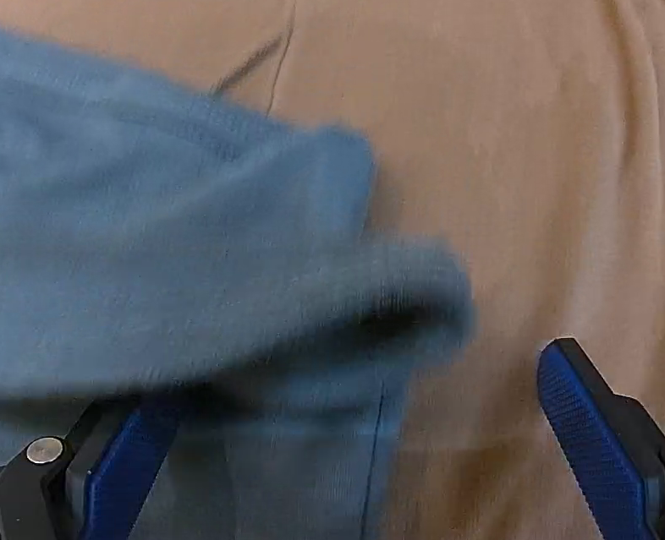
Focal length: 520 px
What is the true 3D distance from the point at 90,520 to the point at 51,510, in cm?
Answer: The vector from the point at 90,520 to the point at 51,510 has a length of 0.6 cm.
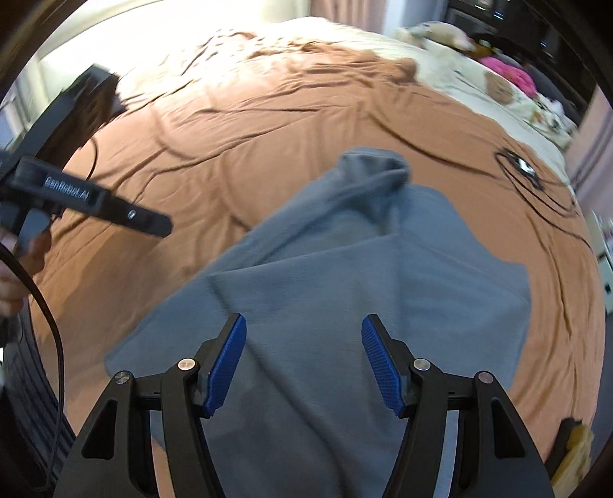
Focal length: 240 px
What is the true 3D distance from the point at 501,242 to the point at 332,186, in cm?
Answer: The vector from the point at 501,242 to the point at 332,186 has a length of 23.9 cm.
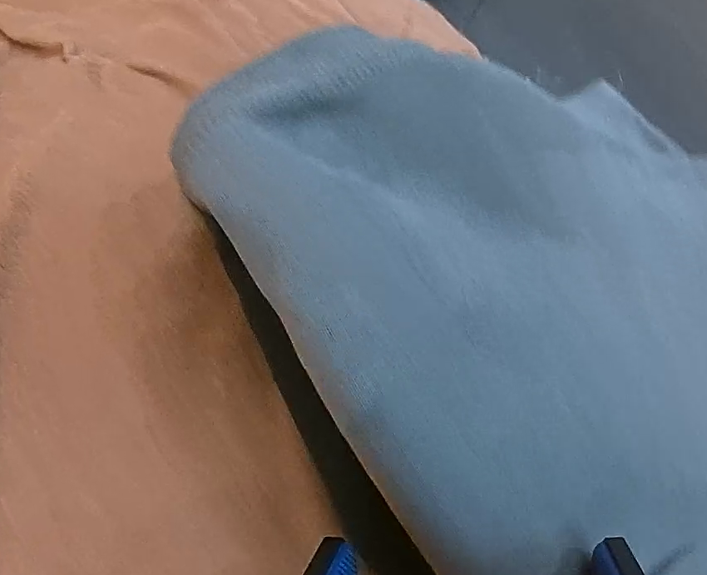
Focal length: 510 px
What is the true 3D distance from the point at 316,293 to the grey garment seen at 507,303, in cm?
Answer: The vector from the point at 316,293 to the grey garment seen at 507,303 has a length of 5.3 cm.
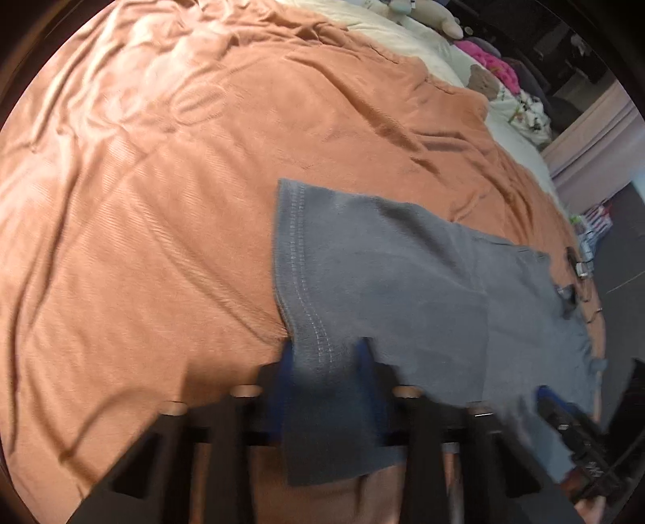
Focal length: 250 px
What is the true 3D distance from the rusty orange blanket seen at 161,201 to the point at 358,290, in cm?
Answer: The vector from the rusty orange blanket seen at 161,201 to the point at 358,290 has a length of 13.7 cm.
